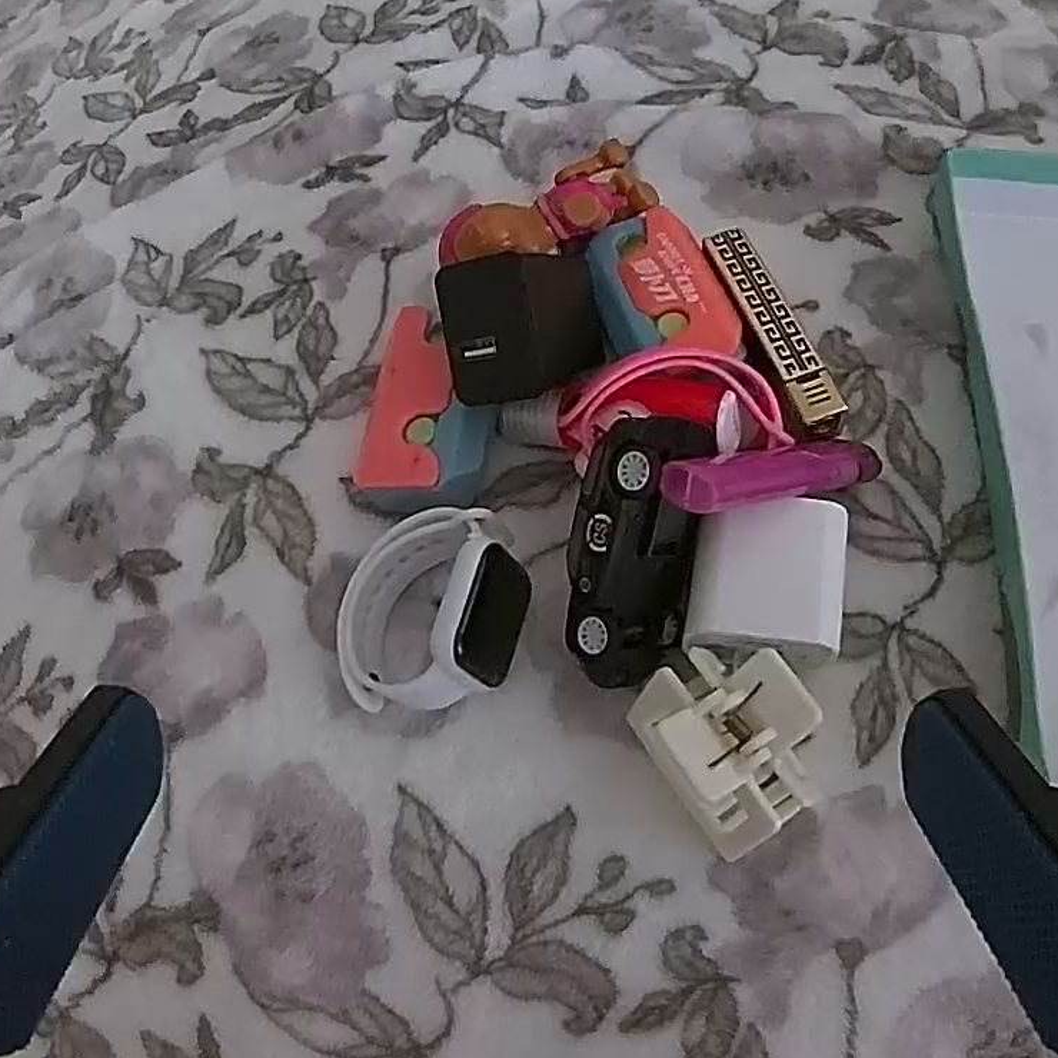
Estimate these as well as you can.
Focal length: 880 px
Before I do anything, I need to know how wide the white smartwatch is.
5.6 centimetres
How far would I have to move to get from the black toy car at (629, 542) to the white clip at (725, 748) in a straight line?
6.1 centimetres
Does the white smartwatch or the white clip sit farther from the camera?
The white smartwatch
